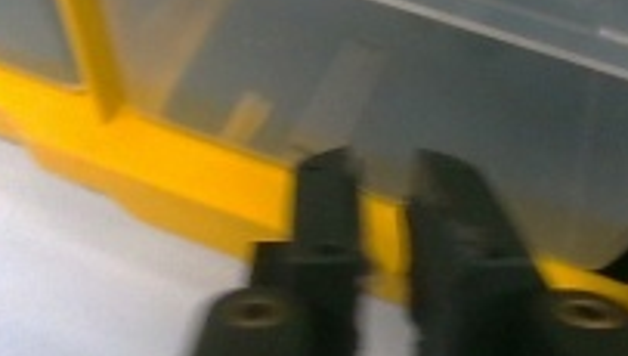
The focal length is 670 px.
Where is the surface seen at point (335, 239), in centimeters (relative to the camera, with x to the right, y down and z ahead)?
(0.3, 0.8, 8.3)

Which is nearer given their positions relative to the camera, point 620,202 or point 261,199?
point 620,202

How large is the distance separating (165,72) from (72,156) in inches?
1.31

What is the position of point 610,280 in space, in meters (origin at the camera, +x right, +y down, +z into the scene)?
(0.053, 0.018, 0.120)

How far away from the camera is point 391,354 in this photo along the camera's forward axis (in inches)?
6.00

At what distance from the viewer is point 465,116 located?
0.109 metres

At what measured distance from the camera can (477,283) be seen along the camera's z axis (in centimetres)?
7.6

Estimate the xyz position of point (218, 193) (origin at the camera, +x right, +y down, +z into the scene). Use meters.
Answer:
(-0.021, 0.003, 0.146)

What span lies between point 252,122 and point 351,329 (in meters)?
0.067

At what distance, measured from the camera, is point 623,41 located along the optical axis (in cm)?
8.0

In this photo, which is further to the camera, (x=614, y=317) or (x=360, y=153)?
(x=360, y=153)

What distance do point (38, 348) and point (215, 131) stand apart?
6.2 cm

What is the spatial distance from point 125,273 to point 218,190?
34 mm

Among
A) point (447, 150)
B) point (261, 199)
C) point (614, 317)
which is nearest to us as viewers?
point (614, 317)

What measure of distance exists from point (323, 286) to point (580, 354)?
0.094 ft

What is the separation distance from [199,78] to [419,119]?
0.051 metres

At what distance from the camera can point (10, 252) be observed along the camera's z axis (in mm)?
160

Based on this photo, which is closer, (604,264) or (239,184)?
(604,264)

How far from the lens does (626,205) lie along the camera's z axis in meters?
0.116

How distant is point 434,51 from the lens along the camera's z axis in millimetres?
106

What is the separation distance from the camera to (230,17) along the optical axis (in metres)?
0.116

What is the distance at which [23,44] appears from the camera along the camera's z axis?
0.146 m

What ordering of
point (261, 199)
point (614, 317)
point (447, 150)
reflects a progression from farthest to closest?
1. point (261, 199)
2. point (447, 150)
3. point (614, 317)
